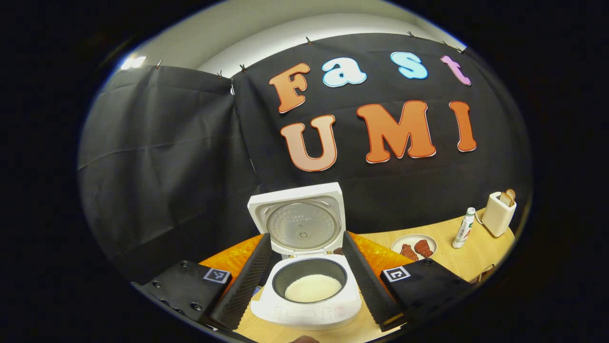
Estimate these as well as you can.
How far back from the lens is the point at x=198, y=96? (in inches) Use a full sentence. Looking through the camera, the point at x=198, y=96 is about 26.4 inches away.
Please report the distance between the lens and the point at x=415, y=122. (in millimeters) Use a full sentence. The point at x=415, y=122 is at a depth of 541 millimeters.
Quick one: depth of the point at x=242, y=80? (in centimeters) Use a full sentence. The distance from the camera to the point at x=242, y=80 is 92.7 centimeters.
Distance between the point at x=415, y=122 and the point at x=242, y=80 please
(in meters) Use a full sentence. The Euclidean distance from the point at x=415, y=122 to the point at x=242, y=80 measures 1.223 meters.
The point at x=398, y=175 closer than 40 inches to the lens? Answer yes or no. Yes
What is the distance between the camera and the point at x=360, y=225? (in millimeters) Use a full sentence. The depth of the point at x=360, y=225 is 781 millimeters.
